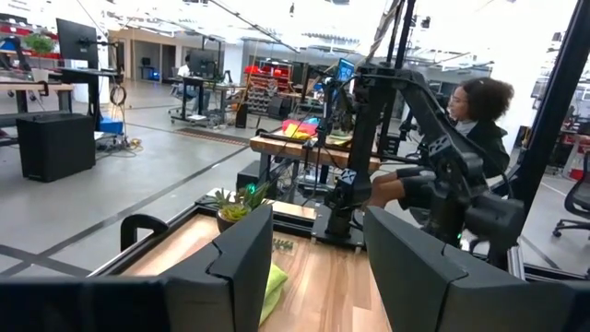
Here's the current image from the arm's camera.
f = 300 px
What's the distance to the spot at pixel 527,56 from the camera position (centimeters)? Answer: 422.6 centimeters, roughly.
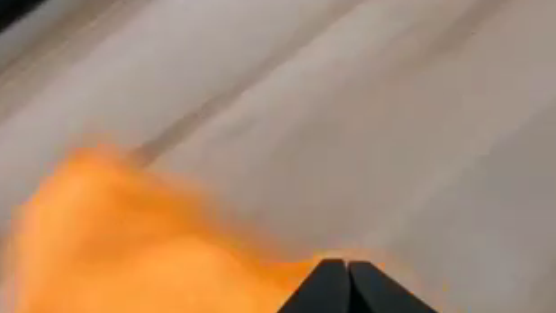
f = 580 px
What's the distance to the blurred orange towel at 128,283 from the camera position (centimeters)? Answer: 20.8 centimeters, roughly.
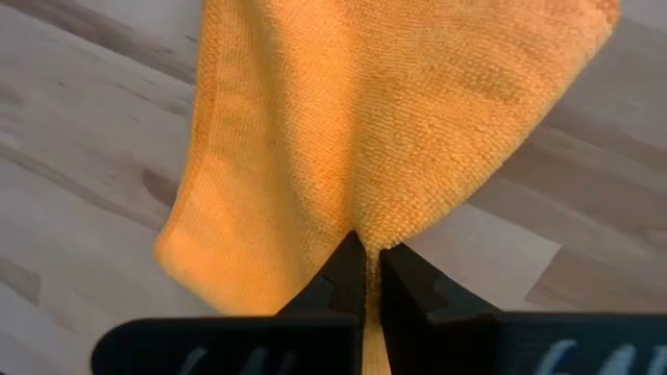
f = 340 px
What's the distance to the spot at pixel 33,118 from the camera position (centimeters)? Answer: 20.8 centimeters, roughly.
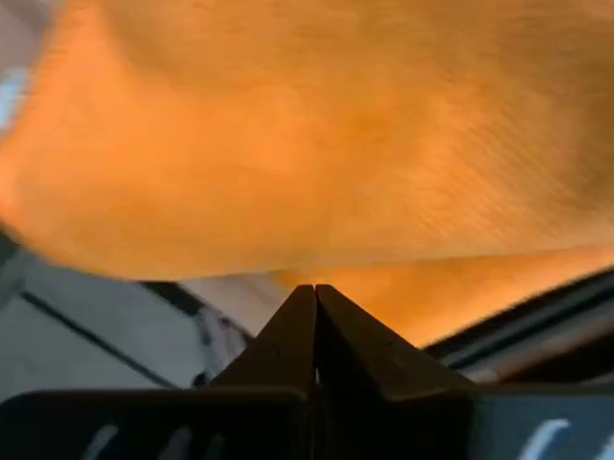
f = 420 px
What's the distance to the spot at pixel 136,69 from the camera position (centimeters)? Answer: 14.5 centimeters, roughly.
